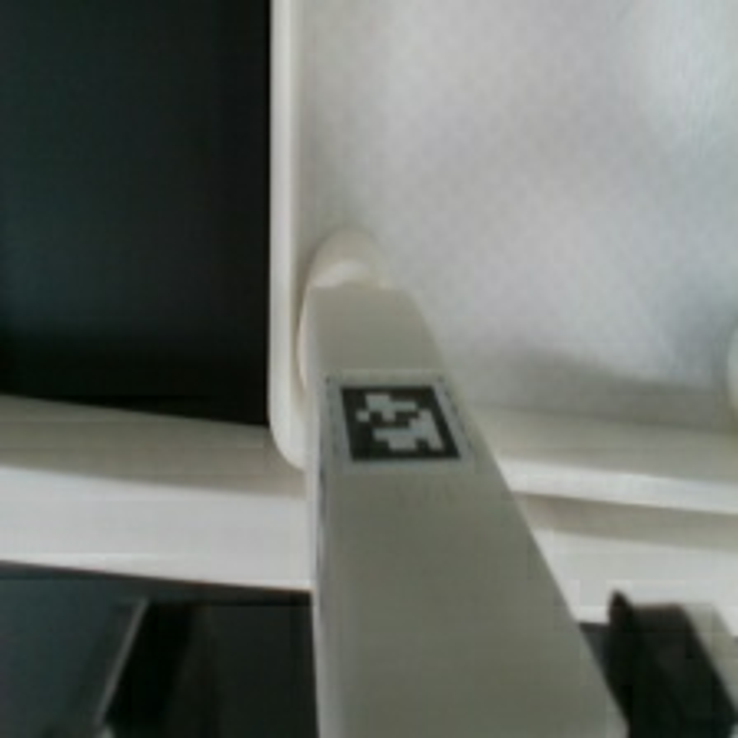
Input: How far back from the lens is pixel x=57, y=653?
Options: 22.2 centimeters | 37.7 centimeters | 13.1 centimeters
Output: 22.2 centimeters
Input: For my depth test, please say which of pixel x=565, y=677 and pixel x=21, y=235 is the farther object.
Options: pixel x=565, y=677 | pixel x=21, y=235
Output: pixel x=21, y=235
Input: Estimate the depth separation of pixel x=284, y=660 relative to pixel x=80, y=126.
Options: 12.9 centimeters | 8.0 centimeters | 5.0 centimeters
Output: 5.0 centimeters
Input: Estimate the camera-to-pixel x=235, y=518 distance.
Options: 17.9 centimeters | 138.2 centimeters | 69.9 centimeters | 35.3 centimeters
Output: 17.9 centimeters
